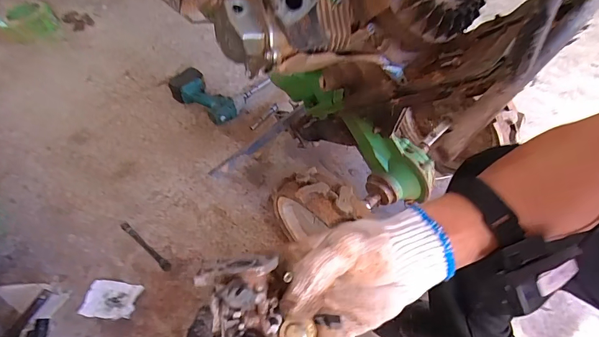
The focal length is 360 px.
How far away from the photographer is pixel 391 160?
743 millimetres

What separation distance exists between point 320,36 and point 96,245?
85.6 cm

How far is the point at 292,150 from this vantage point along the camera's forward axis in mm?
1084

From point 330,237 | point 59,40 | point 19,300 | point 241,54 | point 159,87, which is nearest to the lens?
point 330,237

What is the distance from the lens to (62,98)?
51.55 inches

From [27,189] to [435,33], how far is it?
3.953 ft

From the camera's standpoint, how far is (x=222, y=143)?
1134 mm

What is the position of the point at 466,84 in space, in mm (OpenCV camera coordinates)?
(175, -88, 372)

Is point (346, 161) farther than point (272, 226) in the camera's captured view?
Yes

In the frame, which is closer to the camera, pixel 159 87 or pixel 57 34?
pixel 159 87

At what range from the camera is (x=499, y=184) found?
30.3cm

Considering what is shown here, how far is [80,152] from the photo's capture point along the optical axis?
1143 millimetres

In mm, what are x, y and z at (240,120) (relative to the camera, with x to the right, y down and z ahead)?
(-197, -159, 1191)

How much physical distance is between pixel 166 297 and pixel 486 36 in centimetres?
82.0

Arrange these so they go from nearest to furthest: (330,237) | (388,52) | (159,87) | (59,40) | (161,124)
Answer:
1. (330,237)
2. (388,52)
3. (161,124)
4. (159,87)
5. (59,40)

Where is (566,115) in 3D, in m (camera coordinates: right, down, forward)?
(0.823, -0.163, 1.094)

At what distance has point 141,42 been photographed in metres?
1.513

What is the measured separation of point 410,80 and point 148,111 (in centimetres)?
104.6

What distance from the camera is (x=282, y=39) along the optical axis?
408 millimetres

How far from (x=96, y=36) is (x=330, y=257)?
1.715 m

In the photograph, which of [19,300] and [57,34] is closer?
[19,300]

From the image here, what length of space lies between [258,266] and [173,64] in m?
1.385

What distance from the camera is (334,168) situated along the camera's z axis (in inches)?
40.88
